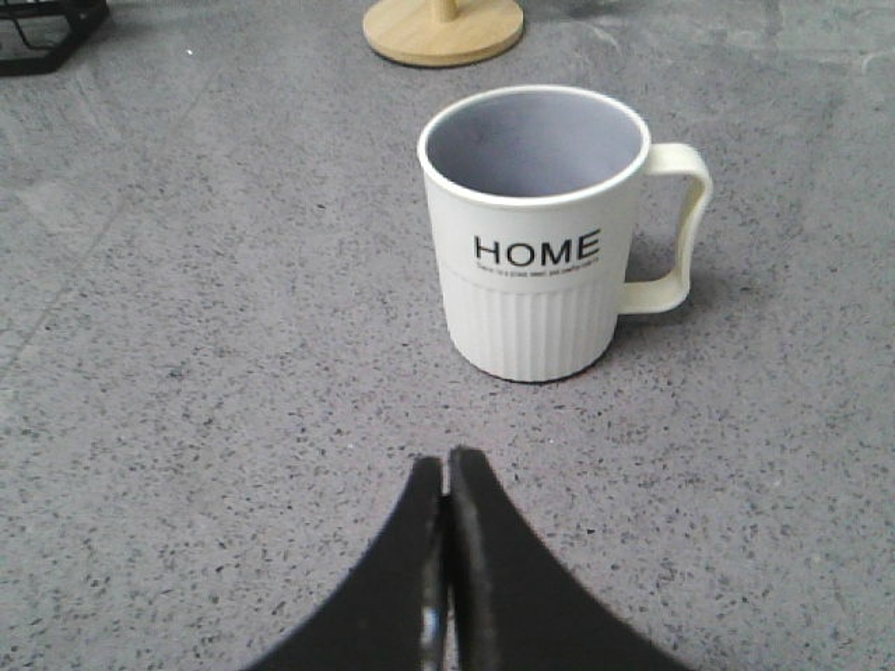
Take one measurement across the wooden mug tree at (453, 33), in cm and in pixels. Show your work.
Physical size ≈ 11.9 cm
Edge pixels: (365, 33), (520, 33)
Size in pixels = 520 − 365 = 155 px
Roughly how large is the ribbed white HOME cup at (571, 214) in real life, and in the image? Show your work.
Physical size ≈ 11.4 cm
Edge pixels: (550, 86), (596, 359)
Size in pixels = √((596 − 550)² + (359 − 86)²) = 277 px
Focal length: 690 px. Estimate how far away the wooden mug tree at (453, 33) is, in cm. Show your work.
Distance = focal length × physical size ÷ size in pixels = 690 × 11.9 ÷ 155 = 53.0 cm
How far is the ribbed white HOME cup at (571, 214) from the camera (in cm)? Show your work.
Distance = focal length × physical size ÷ size in pixels = 690 × 11.4 ÷ 277 = 28.4 cm
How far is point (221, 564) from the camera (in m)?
0.244
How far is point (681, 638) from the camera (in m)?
0.216
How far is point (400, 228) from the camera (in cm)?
37.5
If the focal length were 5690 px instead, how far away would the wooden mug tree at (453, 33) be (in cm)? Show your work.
Distance = focal length × physical size ÷ size in pixels = 5690 × 11.9 ÷ 155 = 436.8 cm
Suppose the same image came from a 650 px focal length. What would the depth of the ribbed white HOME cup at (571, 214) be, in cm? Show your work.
Distance = focal length × physical size ÷ size in pixels = 650 × 11.4 ÷ 277 = 26.8 cm
